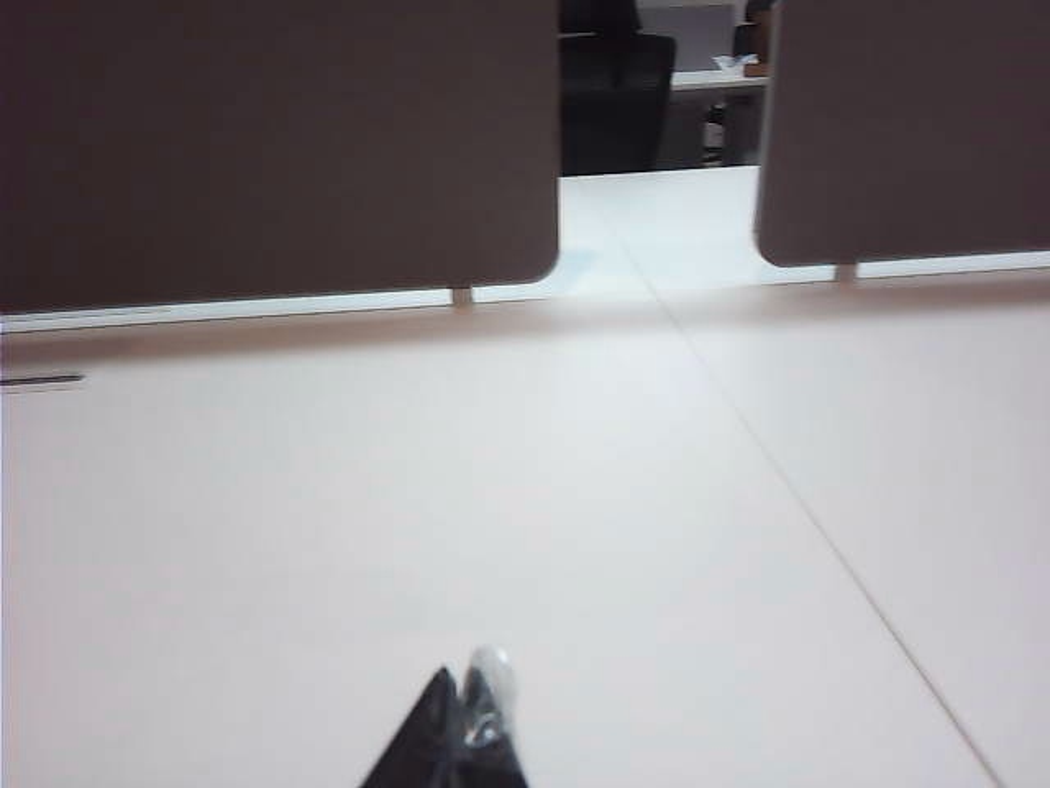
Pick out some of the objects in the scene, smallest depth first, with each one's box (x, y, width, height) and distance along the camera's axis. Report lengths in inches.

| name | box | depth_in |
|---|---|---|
| white desk | [3, 171, 1044, 617] | 16.0 |
| dark gray divider panel | [0, 0, 558, 314] | 26.7 |
| dark gray divider panel | [756, 0, 294, 266] | 28.3 |
| black office chair | [559, 0, 117, 176] | 66.4 |

